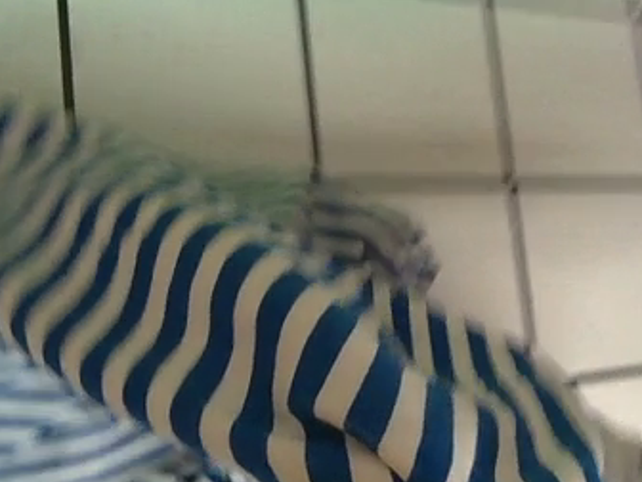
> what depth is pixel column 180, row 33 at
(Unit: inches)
From the viewpoint of this photo, pixel column 180, row 33 is 13.0 in away.
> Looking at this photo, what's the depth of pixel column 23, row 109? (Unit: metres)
The camera sees pixel column 23, row 109 at a depth of 0.304 m.
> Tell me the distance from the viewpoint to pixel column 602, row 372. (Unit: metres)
The estimated depth of pixel column 602, row 372 from the camera is 0.365 m.
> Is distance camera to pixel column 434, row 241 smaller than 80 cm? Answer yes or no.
yes
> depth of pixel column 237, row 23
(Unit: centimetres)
Relative to the camera, pixel column 237, row 23 sits at a depth of 34.0 cm.
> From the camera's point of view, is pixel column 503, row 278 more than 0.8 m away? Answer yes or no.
no
